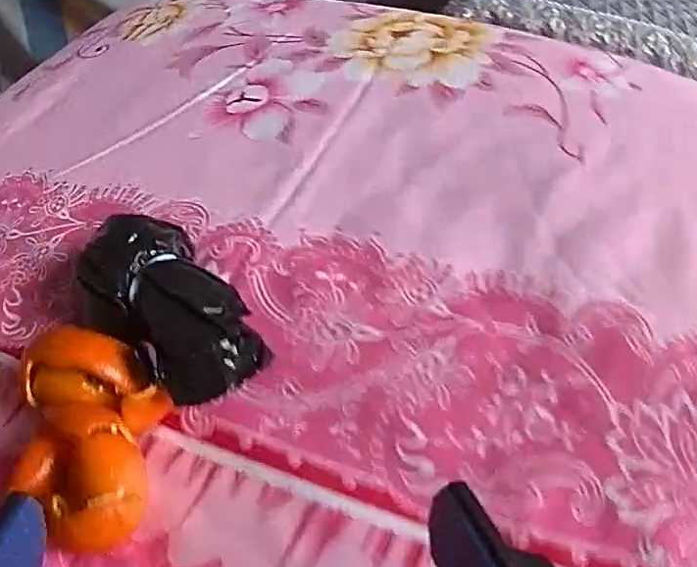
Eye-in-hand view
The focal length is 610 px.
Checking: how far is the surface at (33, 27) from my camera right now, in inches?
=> The depth is 63.1 inches.
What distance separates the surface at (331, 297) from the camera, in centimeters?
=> Roughly 28.9 centimeters.
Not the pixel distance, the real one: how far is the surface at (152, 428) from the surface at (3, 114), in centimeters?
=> Straight line: 37.6 centimeters.
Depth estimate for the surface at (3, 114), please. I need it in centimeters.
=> Roughly 46.2 centimeters from the viewpoint.
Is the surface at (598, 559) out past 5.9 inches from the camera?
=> Yes
